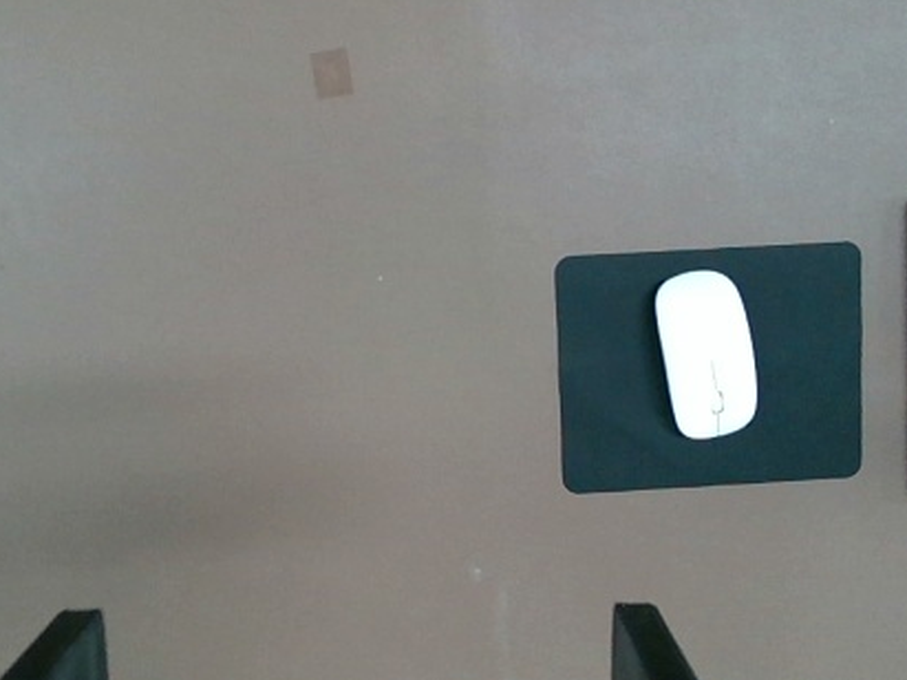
| the mouse at column 702, row 321 maximum length | 0.11 m. |
| the mouse at column 702, row 321 - width | 0.06 m. |
| the mouse at column 702, row 321 range from camera | 0.57 m. |
